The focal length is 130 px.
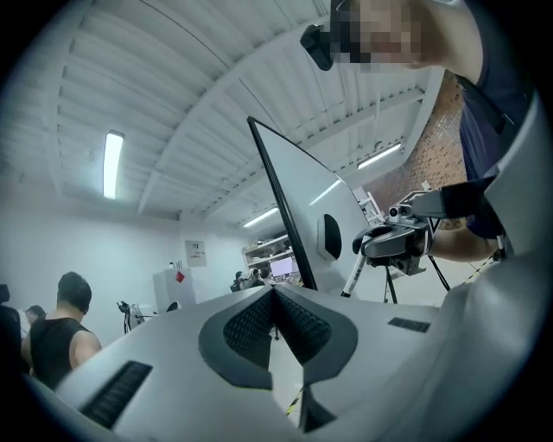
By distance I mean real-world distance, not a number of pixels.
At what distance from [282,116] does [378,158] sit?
2316 mm

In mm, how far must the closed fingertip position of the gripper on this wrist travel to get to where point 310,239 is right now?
174

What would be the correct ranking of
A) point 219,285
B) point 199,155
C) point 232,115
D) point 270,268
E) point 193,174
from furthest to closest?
point 270,268 → point 219,285 → point 193,174 → point 199,155 → point 232,115

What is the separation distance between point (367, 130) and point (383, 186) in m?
3.61

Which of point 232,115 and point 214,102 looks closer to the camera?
point 214,102

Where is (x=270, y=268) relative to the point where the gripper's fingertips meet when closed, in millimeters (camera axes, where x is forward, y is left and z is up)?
(3116, 84, -1262)

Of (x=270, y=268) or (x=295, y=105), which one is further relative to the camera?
(x=270, y=268)

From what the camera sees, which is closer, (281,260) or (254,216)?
(281,260)

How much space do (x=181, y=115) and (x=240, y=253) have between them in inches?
135.23

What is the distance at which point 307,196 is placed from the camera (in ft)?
1.18

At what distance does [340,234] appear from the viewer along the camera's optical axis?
300 mm

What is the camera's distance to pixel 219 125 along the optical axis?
1.40 meters

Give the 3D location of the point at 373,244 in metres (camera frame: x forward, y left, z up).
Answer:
(0.168, -0.152, -0.041)

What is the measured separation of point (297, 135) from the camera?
1919mm

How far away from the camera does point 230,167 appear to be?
215.1 centimetres

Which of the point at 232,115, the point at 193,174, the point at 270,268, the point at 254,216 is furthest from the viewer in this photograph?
the point at 254,216

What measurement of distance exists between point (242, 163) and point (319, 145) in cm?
145.9

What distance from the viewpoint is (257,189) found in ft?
9.53

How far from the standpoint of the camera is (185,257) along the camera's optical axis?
2.47 meters

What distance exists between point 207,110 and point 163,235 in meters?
2.60

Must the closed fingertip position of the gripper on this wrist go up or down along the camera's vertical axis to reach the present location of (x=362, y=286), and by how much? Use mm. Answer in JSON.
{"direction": "down", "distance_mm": 184}

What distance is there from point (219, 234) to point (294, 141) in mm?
2916

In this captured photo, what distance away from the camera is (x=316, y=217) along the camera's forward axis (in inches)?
13.21

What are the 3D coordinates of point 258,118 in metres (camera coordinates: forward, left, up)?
(1.473, 0.198, 1.317)

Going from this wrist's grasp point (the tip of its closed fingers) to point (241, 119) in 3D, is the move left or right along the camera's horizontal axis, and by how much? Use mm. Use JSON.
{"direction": "left", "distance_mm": 423}

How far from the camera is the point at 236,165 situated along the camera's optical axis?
2.16m

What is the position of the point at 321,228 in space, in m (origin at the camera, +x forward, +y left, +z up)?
(0.296, -0.113, -0.024)
